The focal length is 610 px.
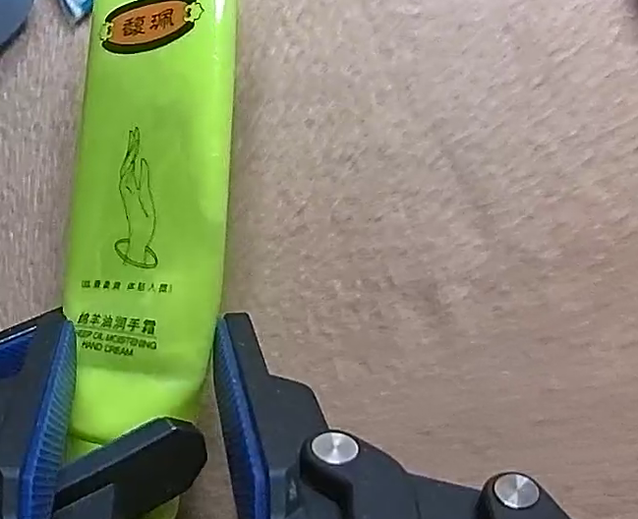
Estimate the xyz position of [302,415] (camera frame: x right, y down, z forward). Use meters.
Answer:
(-0.002, 0.025, 0.097)

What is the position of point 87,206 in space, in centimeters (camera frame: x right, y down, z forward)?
(-5.2, -1.2, 13.1)

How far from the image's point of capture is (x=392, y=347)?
0.142 m

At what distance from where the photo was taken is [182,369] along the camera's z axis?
4.82 inches

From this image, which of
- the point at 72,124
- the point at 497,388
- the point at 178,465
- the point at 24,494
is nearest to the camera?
the point at 24,494

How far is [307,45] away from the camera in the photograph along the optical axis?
0.158 metres

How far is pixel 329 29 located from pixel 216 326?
0.085 metres

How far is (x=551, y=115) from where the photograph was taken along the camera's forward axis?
0.453 ft

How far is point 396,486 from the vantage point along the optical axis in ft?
0.261

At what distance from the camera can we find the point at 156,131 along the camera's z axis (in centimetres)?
12.7

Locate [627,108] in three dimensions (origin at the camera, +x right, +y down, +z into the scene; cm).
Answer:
(7.8, -3.2, 13.2)

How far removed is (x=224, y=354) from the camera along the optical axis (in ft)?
0.370

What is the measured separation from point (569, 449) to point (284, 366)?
0.073 m

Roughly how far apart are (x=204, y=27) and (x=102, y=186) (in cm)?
4.3

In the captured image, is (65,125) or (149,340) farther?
(65,125)

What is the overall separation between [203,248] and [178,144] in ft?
0.077

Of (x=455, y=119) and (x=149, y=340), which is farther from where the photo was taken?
(x=455, y=119)

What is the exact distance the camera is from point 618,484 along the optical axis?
0.404 ft

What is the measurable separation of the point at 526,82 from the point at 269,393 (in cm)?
9.6

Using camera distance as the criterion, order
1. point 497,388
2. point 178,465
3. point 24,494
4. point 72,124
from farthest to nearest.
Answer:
point 72,124 > point 497,388 > point 178,465 > point 24,494

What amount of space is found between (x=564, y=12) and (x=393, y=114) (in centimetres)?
5.4

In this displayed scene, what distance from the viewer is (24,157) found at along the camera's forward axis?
0.181 m

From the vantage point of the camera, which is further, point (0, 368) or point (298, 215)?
point (298, 215)
